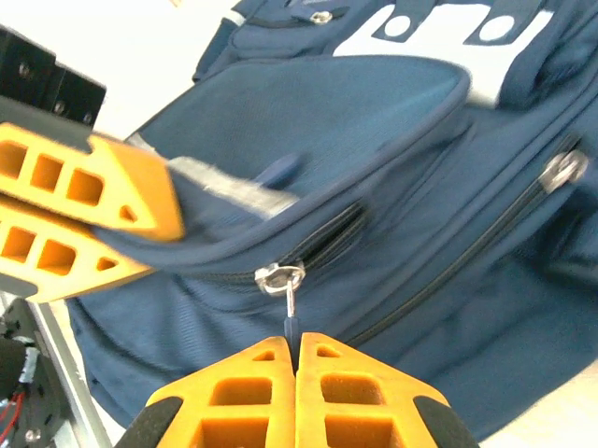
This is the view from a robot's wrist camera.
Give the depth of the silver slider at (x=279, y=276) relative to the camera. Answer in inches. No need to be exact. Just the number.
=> 4
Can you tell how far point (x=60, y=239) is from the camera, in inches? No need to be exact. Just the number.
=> 4
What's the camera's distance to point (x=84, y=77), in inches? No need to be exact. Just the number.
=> 6
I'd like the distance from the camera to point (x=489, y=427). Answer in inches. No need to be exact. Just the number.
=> 7
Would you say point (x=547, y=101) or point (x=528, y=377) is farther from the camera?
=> point (x=528, y=377)
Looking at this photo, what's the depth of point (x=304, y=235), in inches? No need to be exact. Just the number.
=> 5
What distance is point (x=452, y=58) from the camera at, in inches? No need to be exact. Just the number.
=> 7
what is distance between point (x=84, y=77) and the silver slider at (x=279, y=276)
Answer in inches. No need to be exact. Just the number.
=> 5
